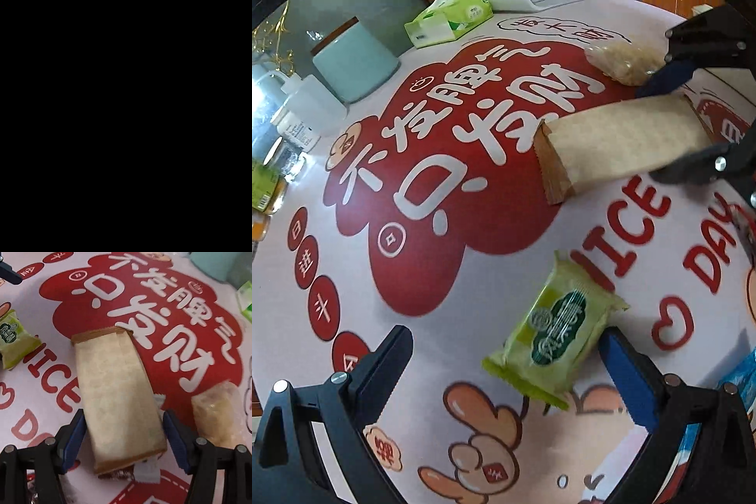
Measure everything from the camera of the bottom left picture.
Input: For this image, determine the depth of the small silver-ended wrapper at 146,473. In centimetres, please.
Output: The small silver-ended wrapper at 146,473 sits about 9.7 centimetres away.
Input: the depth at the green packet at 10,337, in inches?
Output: Around 4.4 inches.
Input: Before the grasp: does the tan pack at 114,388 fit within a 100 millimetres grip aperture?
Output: Yes.
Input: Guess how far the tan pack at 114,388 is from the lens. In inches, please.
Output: 4.3 inches or so.
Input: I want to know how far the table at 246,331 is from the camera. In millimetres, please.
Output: I'd estimate 213 millimetres.
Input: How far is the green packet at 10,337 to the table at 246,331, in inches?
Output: Around 14.5 inches, point to point.
